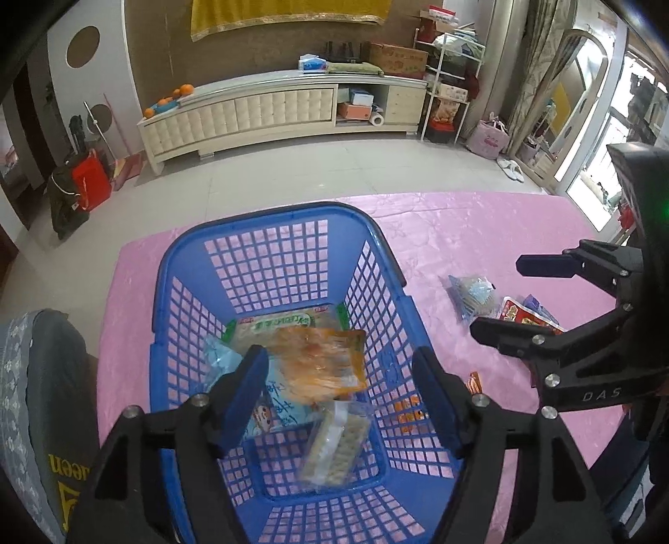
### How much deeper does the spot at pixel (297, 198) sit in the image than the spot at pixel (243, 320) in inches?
31

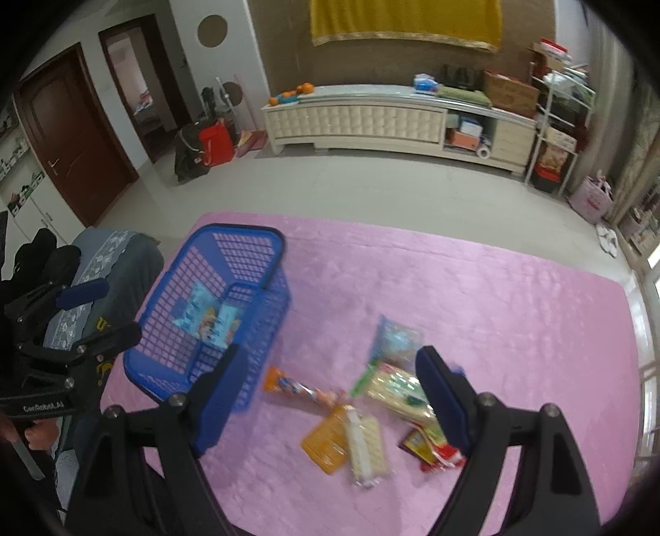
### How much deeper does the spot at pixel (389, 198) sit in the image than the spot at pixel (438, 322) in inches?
32

